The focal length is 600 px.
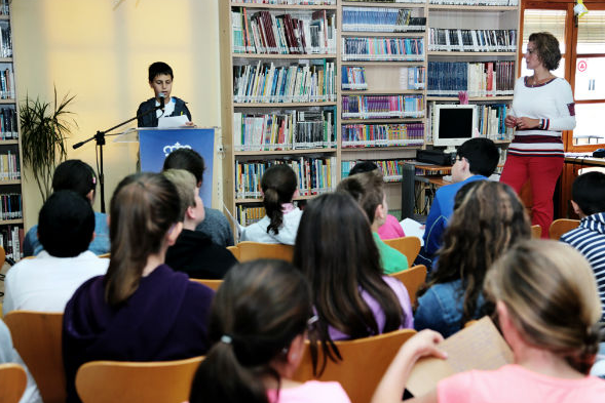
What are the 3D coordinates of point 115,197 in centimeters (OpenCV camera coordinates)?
(-49, -1, 156)

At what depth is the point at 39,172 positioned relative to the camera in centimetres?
509

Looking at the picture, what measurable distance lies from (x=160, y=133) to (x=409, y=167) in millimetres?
2253

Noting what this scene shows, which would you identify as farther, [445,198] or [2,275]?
[2,275]

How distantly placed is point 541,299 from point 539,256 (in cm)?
9

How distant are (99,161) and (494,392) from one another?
15.6ft

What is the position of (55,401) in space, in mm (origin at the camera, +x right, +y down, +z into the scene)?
(-716, 582, 1749)

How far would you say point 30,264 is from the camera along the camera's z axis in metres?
1.88

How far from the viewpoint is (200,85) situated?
549 cm

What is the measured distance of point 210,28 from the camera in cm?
544

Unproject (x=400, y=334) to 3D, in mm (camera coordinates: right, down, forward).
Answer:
(230, 315, 1415)

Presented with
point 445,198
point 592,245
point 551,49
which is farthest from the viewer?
point 551,49

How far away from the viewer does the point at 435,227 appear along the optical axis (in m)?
2.92

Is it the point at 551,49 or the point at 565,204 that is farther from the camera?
the point at 565,204

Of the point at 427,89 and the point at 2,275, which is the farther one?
the point at 427,89

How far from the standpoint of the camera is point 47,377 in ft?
5.59

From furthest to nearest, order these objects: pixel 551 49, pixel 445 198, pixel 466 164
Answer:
1. pixel 551 49
2. pixel 466 164
3. pixel 445 198

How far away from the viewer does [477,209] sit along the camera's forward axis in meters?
1.77

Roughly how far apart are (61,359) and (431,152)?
13.5ft

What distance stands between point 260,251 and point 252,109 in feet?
9.61

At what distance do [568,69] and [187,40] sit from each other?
4.02 meters

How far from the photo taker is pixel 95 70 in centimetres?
521

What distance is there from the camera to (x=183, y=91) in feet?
17.9
